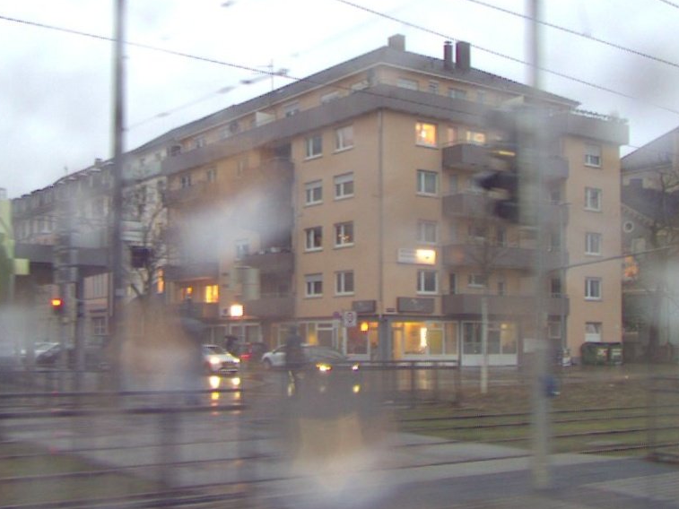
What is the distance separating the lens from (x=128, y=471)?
14785 mm

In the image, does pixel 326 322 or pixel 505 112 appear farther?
pixel 326 322

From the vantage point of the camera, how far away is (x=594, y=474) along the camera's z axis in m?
8.83

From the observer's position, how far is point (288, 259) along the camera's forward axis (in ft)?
184

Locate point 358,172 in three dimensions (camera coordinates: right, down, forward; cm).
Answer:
(90, -450, 5208)

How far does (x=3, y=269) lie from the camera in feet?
108

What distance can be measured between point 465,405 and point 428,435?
6.32 m

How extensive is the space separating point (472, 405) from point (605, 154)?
46.8m

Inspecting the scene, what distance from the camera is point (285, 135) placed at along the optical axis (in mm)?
58769

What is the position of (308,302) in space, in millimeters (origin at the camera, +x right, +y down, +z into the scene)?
(-2012, 2861, 55116)

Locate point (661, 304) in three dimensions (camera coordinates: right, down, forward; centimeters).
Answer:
(2263, 360, 6821)

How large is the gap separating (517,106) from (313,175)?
47.0 metres

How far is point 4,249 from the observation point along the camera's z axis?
1306 inches

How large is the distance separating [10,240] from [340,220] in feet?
78.0

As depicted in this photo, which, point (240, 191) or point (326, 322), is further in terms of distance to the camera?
point (240, 191)

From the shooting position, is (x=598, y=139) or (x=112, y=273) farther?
(x=598, y=139)

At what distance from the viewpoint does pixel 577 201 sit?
60.0m

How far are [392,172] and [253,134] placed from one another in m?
12.1

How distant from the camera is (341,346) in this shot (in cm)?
5283

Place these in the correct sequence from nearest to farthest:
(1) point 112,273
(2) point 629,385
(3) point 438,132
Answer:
(1) point 112,273, (2) point 629,385, (3) point 438,132

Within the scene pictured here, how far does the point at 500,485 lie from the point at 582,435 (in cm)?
487

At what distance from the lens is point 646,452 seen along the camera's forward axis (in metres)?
10.7

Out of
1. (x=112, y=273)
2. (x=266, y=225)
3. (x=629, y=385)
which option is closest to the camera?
(x=112, y=273)
